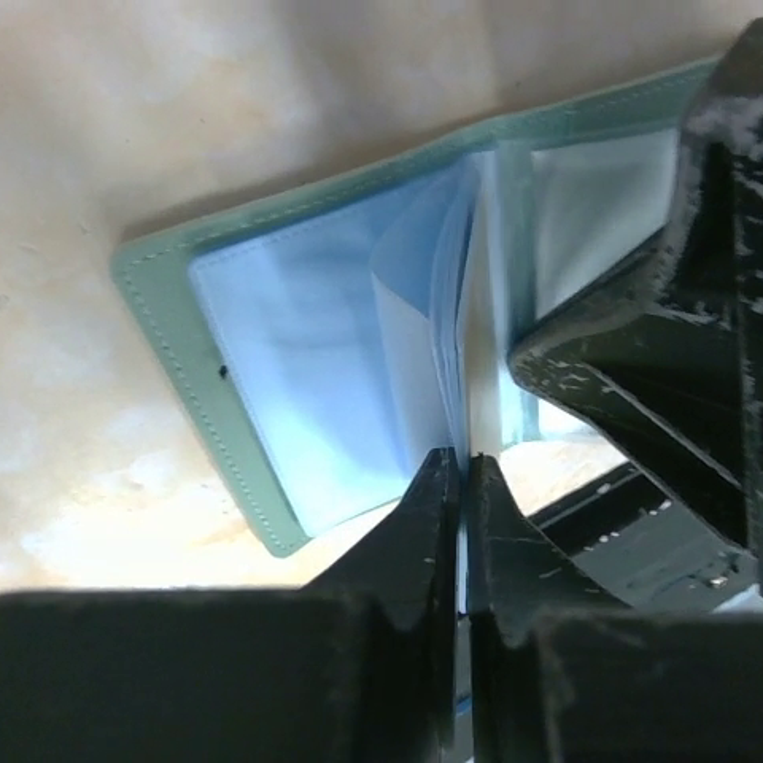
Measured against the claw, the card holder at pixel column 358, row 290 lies left.
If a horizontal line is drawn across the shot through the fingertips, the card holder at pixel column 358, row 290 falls above it.
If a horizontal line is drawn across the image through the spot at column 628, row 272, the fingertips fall below it.
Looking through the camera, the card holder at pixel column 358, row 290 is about 158 mm away.
